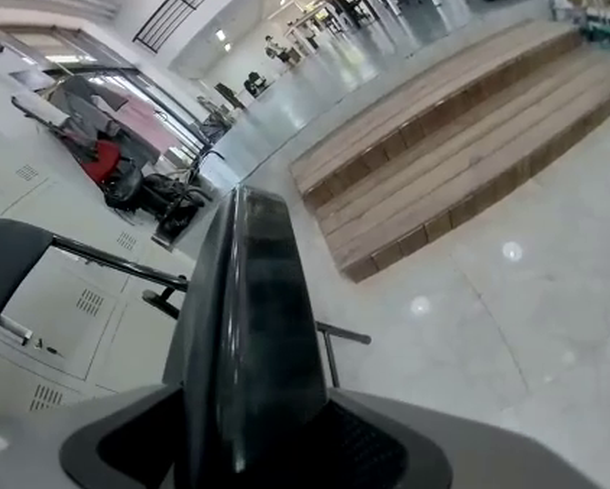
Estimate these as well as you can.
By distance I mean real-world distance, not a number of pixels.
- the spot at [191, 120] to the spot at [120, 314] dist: 189.5in
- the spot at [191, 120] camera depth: 154.6in
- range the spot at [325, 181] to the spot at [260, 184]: 17.0in
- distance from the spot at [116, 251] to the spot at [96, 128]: 42.4in
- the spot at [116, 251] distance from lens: 22.0in
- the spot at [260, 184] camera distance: 44.8in
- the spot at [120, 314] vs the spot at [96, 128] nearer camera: The spot at [120, 314]
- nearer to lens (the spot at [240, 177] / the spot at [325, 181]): The spot at [325, 181]
